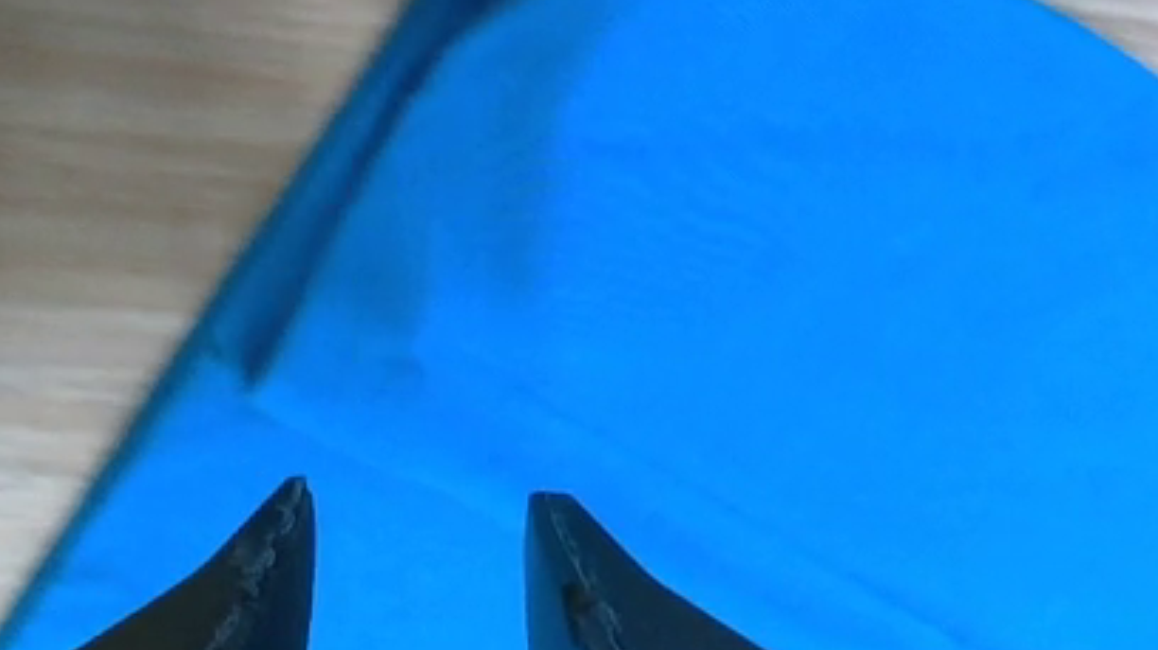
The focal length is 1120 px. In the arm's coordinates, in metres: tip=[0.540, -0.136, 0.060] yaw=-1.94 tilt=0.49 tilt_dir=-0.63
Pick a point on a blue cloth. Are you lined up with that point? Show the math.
Blue cloth: at (722, 219)
Where the gripper would land: (388, 363)
Gap right in the image ≈ 0.054 m
Gap up in the image ≈ 0.023 m
Image right, in the arm's axes = (cos(yaw), sin(yaw)) = (cos(-1.94), sin(-1.94)) = (-0.361, -0.933)
Image up, in the arm's axes = (-sin(yaw), cos(yaw)) = (0.933, -0.361)
Move = gap right · image right + gap up · image up = 0.054 · (-0.361, -0.933) + 0.023 · (0.933, -0.361) = (0.002, -0.059) m
Target = tip + move = (0.540, -0.136) + (0.002, -0.059) = (0.542, -0.195) m
Length of the move = √(0.002² + (-0.059)²) = 0.059 m
Lined up (within 0.02 m)? 0.059 ≥ 0.02, so no
